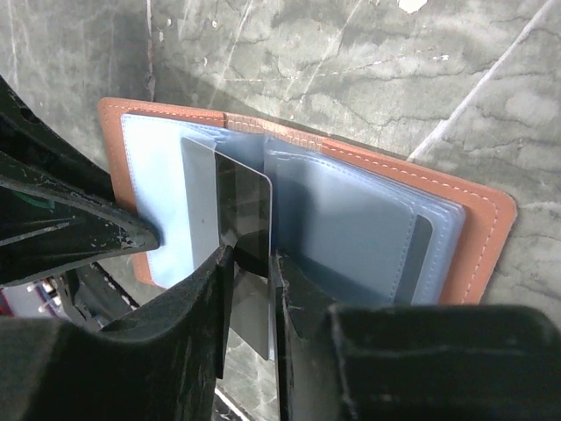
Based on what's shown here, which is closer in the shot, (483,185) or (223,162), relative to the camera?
(483,185)

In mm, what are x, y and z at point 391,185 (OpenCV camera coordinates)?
(32, -7, 113)

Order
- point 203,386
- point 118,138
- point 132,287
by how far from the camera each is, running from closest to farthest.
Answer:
point 203,386
point 118,138
point 132,287

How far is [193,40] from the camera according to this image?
0.502 feet

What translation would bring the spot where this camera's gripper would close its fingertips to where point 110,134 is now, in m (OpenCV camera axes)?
(-0.063, -0.051, 0.015)

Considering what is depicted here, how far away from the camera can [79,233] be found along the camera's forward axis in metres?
0.174

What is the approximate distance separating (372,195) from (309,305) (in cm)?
4.6

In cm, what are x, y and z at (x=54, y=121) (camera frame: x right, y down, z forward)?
(-16.8, -6.6, 27.5)

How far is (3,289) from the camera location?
0.668 m

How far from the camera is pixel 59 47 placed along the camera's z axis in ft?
0.762

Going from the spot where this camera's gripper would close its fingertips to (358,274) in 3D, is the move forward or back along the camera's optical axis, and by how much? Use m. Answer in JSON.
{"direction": "back", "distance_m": 0.020}

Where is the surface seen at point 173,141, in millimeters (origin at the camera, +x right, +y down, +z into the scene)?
(-44, -28, 153)

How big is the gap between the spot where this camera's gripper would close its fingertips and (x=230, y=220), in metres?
0.017

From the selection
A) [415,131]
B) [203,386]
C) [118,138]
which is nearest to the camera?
[203,386]

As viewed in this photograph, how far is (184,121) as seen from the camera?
15.0cm

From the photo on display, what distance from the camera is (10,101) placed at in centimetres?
16.9

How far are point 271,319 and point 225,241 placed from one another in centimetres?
3.7

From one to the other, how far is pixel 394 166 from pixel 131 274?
22.5cm

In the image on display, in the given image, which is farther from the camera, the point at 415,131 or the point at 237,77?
the point at 237,77

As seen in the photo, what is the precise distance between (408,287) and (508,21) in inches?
2.91

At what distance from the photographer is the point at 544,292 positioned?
3.95 inches

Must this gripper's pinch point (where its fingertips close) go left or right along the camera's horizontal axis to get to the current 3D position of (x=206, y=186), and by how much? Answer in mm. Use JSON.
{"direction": "left", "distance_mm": 19}

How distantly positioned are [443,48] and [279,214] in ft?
0.251

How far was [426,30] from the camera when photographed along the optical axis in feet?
0.320

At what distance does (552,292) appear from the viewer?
0.325ft

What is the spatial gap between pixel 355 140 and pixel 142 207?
0.353 ft

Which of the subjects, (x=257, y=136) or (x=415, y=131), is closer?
(x=415, y=131)
